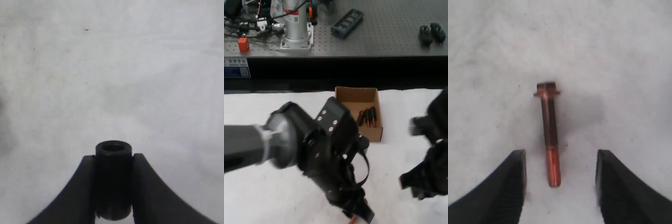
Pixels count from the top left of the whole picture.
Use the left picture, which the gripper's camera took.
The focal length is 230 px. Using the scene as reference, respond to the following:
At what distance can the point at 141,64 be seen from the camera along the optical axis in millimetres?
179

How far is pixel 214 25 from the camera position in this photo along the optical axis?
0.169m

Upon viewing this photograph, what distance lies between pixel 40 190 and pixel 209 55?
0.179 meters

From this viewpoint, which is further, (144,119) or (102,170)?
(144,119)

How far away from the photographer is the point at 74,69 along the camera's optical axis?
18.5 centimetres

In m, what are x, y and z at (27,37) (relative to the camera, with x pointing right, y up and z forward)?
(-0.068, 0.060, 0.184)

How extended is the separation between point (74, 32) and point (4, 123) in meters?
0.098

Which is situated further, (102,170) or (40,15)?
(40,15)

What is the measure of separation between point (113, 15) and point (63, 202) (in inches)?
5.72

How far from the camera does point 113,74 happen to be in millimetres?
183

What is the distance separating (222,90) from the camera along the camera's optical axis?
0.580 feet

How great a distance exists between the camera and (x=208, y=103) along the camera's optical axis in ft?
0.589

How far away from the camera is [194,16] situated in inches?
6.67

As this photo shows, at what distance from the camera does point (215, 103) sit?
17.9 cm

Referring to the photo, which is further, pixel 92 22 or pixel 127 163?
pixel 92 22

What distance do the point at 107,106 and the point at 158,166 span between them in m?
0.065

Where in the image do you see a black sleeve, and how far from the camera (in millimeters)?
[113,179], 104 millimeters

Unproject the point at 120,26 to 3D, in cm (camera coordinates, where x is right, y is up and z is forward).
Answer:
(0.7, 6.7, 17.6)
